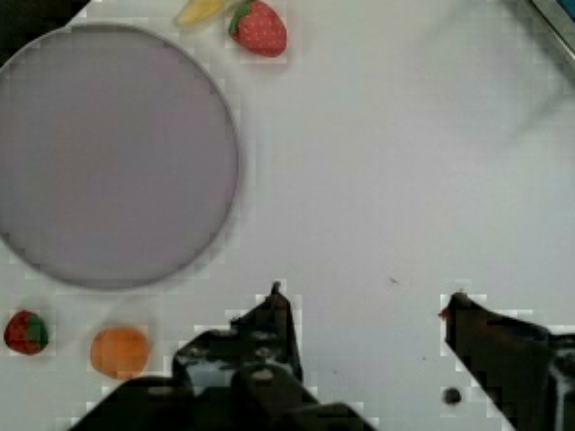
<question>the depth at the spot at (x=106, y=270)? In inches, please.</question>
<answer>I'd say 21.4 in.</answer>
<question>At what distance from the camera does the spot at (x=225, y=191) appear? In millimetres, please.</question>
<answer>About 553 mm.</answer>
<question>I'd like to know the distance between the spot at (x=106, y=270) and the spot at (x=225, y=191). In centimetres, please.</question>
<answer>Just about 13.2 cm.</answer>
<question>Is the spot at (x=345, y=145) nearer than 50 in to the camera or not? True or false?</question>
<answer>True</answer>
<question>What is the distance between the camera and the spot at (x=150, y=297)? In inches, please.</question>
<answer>The spot at (x=150, y=297) sits about 21.8 in away.</answer>
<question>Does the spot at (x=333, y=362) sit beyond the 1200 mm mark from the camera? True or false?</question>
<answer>False</answer>
